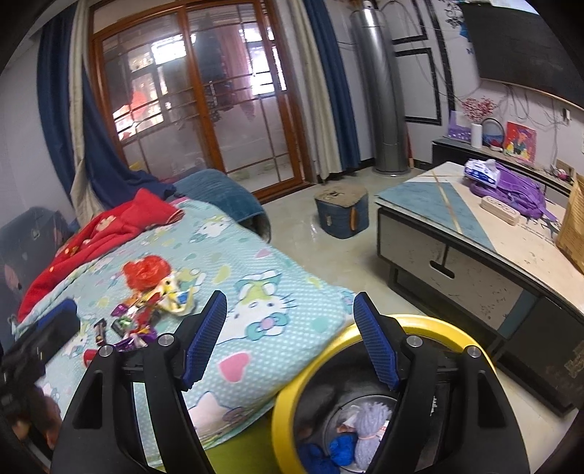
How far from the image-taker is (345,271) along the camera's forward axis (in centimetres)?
109.8

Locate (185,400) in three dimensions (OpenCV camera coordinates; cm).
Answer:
(-10.5, 16.3, 16.4)

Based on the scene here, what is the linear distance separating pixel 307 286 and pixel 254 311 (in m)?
0.075

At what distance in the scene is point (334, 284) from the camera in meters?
1.041

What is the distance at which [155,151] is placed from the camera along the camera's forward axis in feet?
4.949

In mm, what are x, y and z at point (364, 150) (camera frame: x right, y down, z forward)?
(809, -969, 2220)

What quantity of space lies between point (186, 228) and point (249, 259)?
263mm

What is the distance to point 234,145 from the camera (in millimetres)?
1847

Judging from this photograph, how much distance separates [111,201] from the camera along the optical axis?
1.075 metres

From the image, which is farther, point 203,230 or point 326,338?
point 203,230

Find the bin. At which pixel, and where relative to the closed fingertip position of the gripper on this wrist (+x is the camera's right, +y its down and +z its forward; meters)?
[288,393], offset (-0.004, 0.139, 0.083)

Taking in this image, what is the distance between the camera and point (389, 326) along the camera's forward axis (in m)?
0.082

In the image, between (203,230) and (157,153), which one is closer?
(203,230)

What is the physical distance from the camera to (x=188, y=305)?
0.259m

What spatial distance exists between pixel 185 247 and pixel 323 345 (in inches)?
13.70

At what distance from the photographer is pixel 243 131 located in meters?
1.827

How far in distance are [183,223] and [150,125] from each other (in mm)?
1499

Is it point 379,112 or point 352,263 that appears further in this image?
point 379,112
